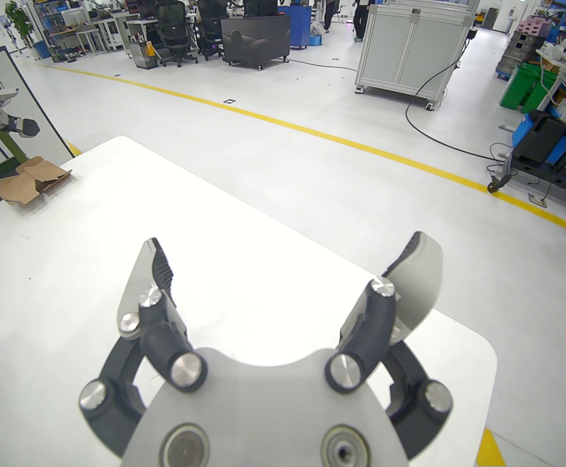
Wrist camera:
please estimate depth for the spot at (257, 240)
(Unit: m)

~0.39 m

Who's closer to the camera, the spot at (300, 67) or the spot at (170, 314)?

The spot at (170, 314)

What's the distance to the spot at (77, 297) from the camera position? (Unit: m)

~0.32 m

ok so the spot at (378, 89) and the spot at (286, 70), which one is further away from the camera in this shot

The spot at (286, 70)

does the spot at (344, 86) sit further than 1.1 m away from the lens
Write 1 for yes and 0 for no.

1

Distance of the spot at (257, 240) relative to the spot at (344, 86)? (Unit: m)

~2.99 m

